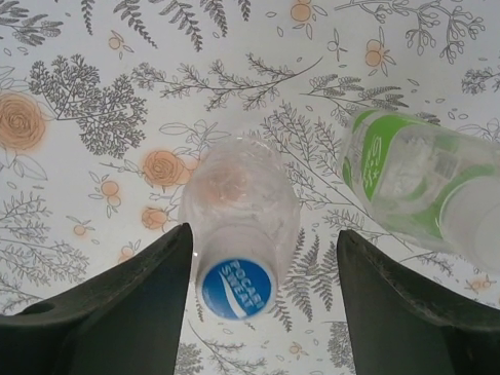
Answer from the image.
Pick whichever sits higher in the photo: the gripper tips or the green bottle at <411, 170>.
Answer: the green bottle at <411, 170>
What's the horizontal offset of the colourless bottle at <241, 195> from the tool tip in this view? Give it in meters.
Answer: left: 0.019
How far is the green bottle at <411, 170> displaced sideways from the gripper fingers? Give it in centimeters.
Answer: right: 6.5
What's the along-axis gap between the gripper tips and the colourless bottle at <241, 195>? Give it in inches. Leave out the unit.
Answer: 4.0
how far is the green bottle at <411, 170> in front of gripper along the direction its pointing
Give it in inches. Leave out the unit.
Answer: 1.5
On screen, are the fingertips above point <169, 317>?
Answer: yes
